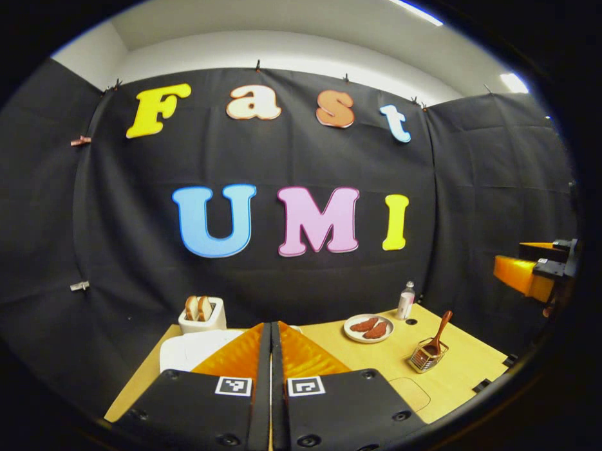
In this image, is the spot at pixel <206, 188> over 0.52 m away from the camera?
yes

In this image, is the spot at pixel <334, 109> over 1.2 m away from the camera?
no

In this image, is the spot at pixel <419, 118> over 2 m away from the camera?
no

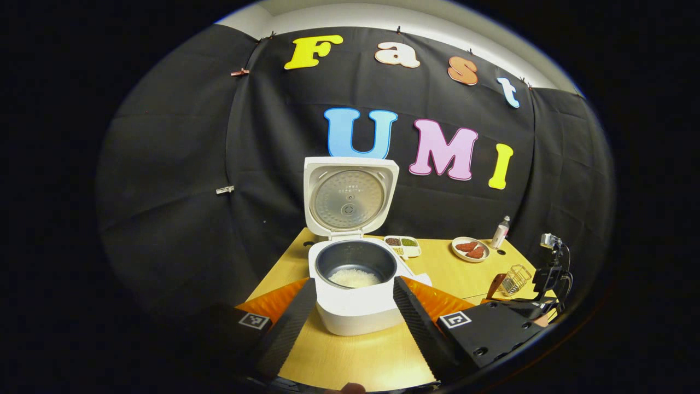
In this image, is the spot at pixel <319, 162> over 0.5 m away from the camera?
no

In this image, is the spot at pixel <219, 124> over 0.4 m away from the camera?
yes

In this image, is the white rice cooker at pixel <355, 306> over 0.2 m away from the camera?
yes

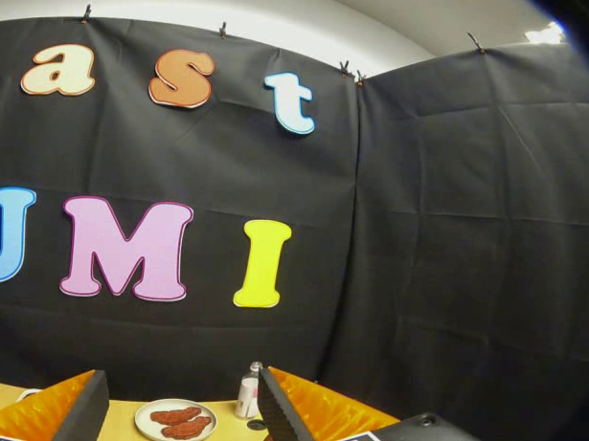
In this image, is the plate at pixel <174, 422> over 0.2 m away from the camera?
yes

In this image, is the small bottle at pixel <249, 393> over 0.38 m away from the camera?
yes

In this image, is the spot at pixel <390, 325> over 1.4 m away from the camera?
no

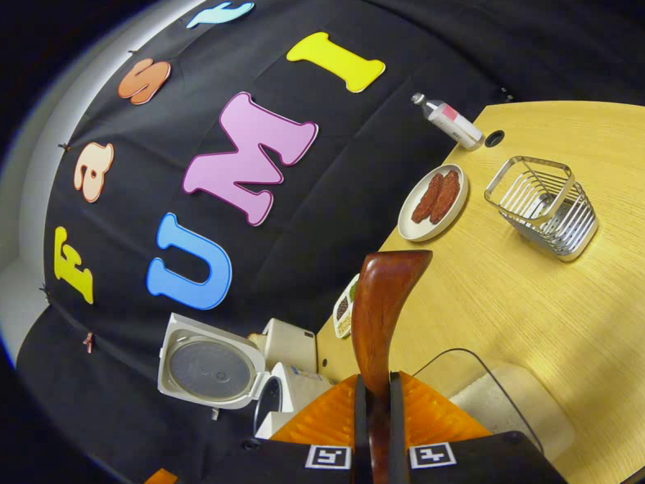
In this image, is the wooden spoon at pixel <379, 310> over 0.2 m away from the camera?
no

In this image, is the spot at pixel <467, 420> over 0.039 m away from the camera?
yes

In this image, is the spot at pixel <484, 274> over 0.1 m away from the camera?
yes

